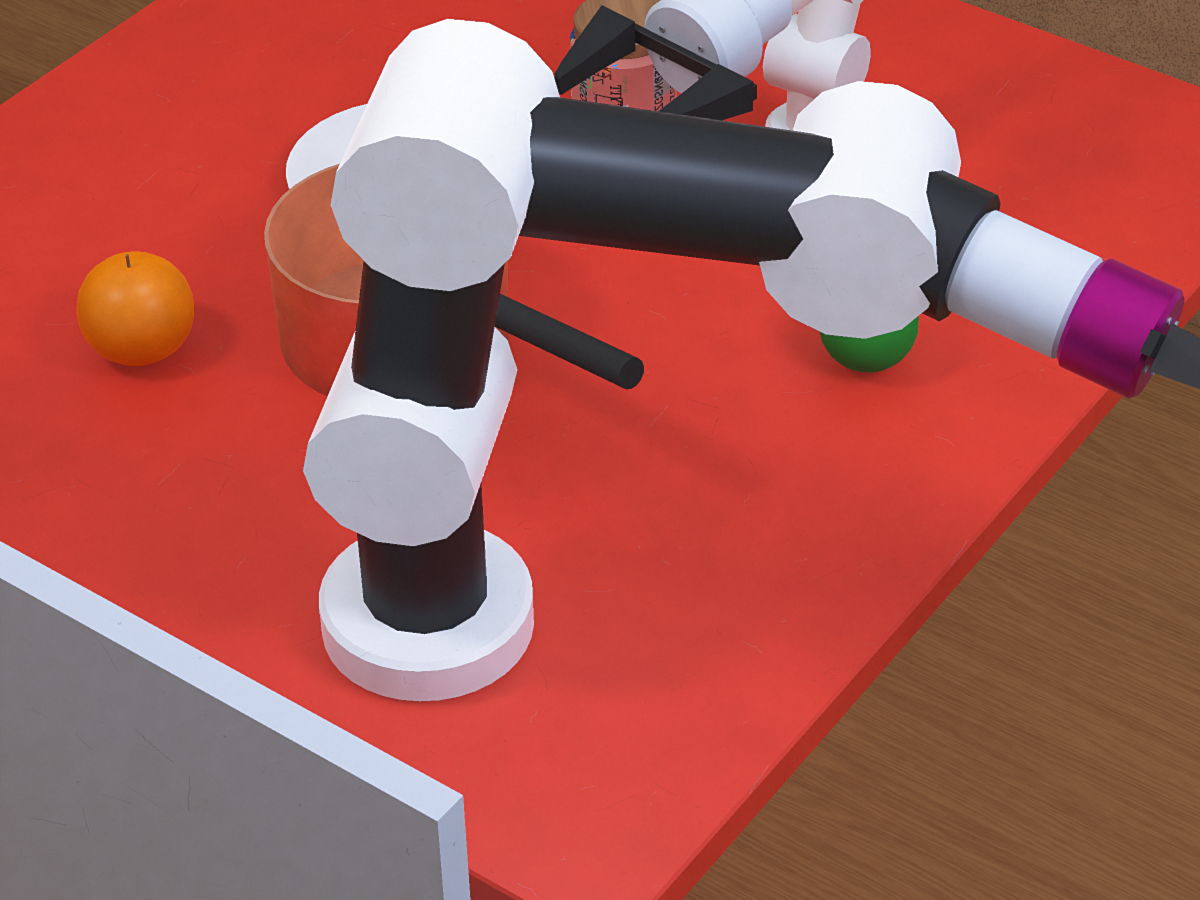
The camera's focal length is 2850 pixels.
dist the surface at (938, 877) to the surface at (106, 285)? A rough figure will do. 1.0 m
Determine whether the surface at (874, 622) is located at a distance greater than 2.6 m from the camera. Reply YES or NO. NO
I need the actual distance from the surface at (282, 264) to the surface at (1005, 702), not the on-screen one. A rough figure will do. 1.0 m
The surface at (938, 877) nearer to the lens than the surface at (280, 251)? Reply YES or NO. NO
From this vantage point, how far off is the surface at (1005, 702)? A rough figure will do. 2.8 m
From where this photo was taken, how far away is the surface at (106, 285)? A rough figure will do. 2.0 m
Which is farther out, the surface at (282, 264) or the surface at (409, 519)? the surface at (282, 264)
